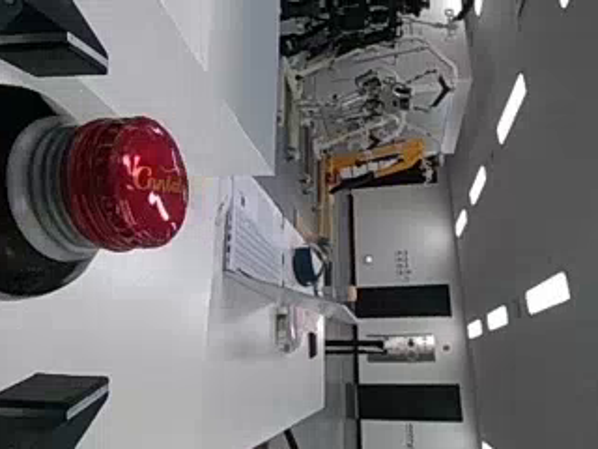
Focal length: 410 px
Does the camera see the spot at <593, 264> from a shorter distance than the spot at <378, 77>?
yep
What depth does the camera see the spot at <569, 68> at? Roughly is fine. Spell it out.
three hundred seventy-three centimetres
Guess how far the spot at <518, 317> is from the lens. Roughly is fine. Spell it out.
five hundred thirty centimetres
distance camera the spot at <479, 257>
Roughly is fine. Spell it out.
seven hundred sixteen centimetres
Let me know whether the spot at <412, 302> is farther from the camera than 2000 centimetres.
nope
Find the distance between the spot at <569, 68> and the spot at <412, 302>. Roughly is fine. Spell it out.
five hundred seventy-six centimetres
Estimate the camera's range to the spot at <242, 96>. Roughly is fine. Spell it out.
forty-five centimetres
